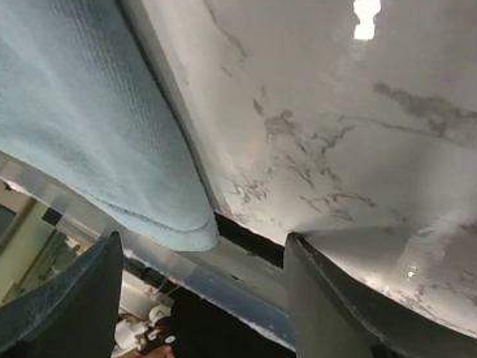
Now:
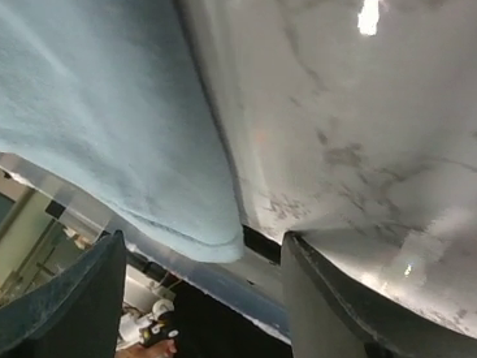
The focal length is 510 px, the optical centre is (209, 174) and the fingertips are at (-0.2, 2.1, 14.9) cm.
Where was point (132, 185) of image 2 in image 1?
[103, 172]
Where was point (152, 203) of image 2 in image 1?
[123, 190]
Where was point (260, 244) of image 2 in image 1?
[240, 236]
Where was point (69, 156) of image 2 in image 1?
[41, 145]
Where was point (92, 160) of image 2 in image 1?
[63, 148]
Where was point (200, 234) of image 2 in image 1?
[171, 221]
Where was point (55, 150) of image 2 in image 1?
[27, 139]
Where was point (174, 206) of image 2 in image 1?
[143, 192]
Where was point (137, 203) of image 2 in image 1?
[109, 192]
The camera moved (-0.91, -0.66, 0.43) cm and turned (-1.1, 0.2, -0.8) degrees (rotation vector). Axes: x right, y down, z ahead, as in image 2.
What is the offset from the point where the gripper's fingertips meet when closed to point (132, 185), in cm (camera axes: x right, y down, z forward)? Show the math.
In image 1: (103, 172)
Lens distortion: small
With the camera's turn undone = (103, 172) rotated by (1.1, -0.2, 0.8) degrees = (101, 161)
Shift in x = 101 - 132 = -31 px
Pixels from centre = 101 - 209 = -108 px
Depth = (focal length * move right - pixels from centre * move ahead) / shift = (510 * (-0.91) - (-108) * 0.43) / (-31) = (-464.1 - (-46.44)) / (-31) = -417.66 / (-31) = 13.5 cm
Right of the camera = (x - centre x) * depth / focal length = (132 - 209) * 13.5 / 510 = -2.0 cm
Down from the camera = (y - centre y) * depth / focal length = (185 - 174) * 13.5 / 510 = 0.3 cm
From the fingertips = (right, down, depth) - fingertips = (-2.0, 0.3, 13.5) - (-0.2, 2.1, 14.9) = (-1.8, -1.8, -1.4) cm
Is that point where the fingertips would close? no
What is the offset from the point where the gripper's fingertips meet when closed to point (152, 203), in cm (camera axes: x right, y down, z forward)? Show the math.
In image 1: (123, 190)
Lens distortion: small
With the camera's turn undone = (123, 190) rotated by (1.1, -0.2, 0.8) degrees = (121, 179)
Shift in x = 121 - 152 = -31 px
Pixels from centre = 121 - 209 = -88 px
Depth = (focal length * move right - pixels from centre * move ahead) / shift = (510 * (-0.91) - (-88) * 0.43) / (-31) = (-464.1 - (-37.84)) / (-31) = -426.26 / (-31) = 13.8 cm
Right of the camera = (x - centre x) * depth / focal length = (152 - 209) * 13.8 / 510 = -1.5 cm
Down from the camera = (y - centre y) * depth / focal length = (203 - 174) * 13.8 / 510 = 0.8 cm
From the fingertips = (right, down, depth) - fingertips = (-1.5, 0.8, 13.8) - (-0.2, 2.1, 14.9) = (-1.3, -1.3, -1.1) cm
Is that point where the fingertips would close? maybe
